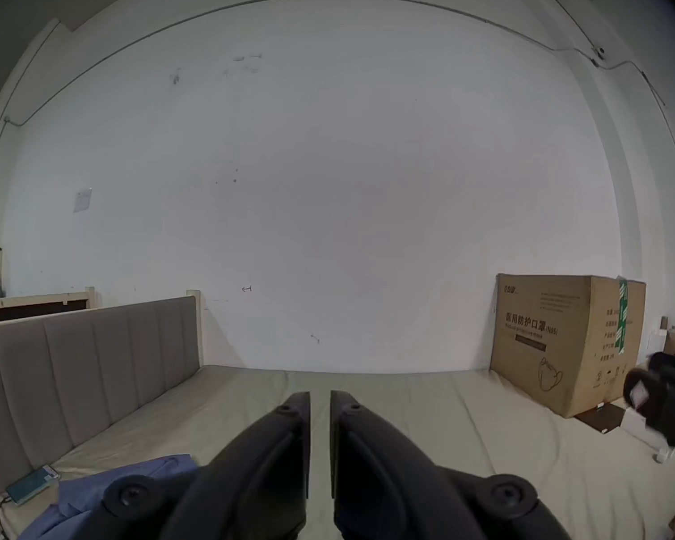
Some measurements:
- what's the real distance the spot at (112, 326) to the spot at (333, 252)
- The distance is about 918 mm.
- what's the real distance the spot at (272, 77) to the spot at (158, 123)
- The distance is about 770 mm.
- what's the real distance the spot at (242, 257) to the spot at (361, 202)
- The distance is about 613 mm.
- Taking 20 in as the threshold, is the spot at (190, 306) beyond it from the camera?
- Yes
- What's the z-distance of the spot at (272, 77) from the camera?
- 1196 mm.
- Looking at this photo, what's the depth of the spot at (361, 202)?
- About 1161 mm from the camera.
